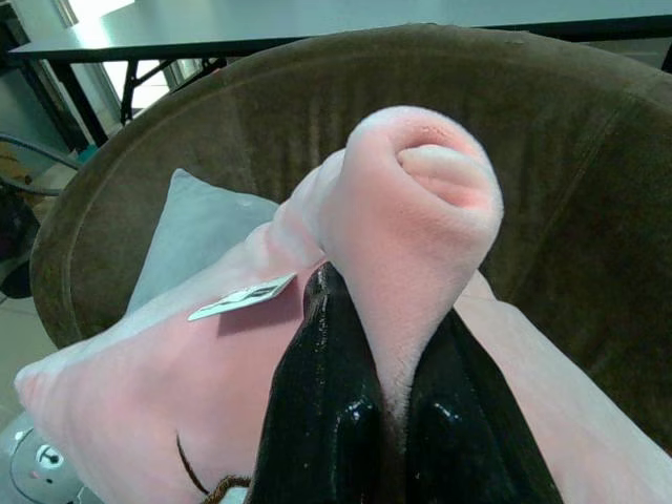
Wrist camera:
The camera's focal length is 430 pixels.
whats closer to the camera the spot at pixel [425, 280] or the spot at pixel [61, 357]
Answer: the spot at pixel [425, 280]
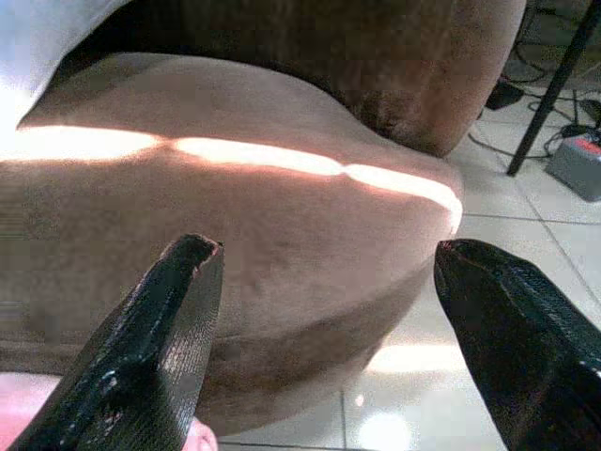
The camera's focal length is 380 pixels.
whats closer to the camera the spot at pixel [140, 239] or the spot at pixel [105, 129]
Answer: the spot at pixel [140, 239]
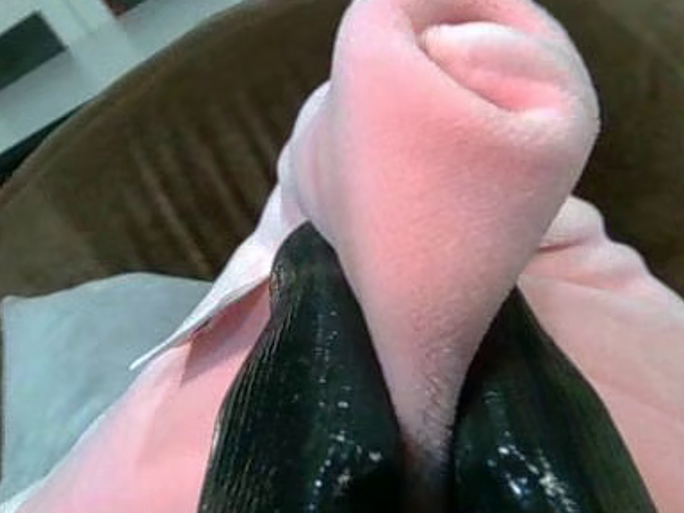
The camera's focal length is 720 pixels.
whats closer to the camera the spot at pixel [75, 257] or the spot at pixel [70, 414]
Answer: the spot at pixel [70, 414]
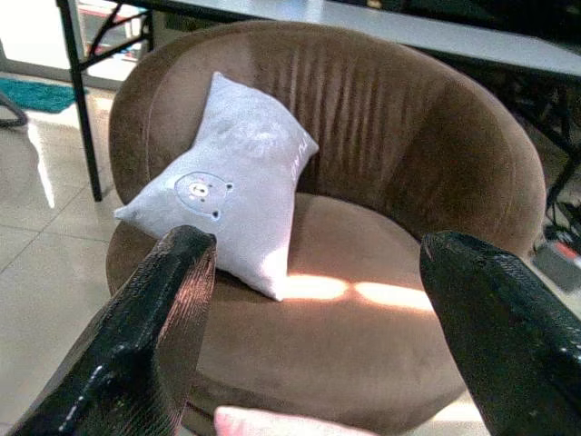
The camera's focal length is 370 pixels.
whats closer to the camera the spot at pixel [520, 334] or the spot at pixel [226, 381]
Answer: the spot at pixel [520, 334]
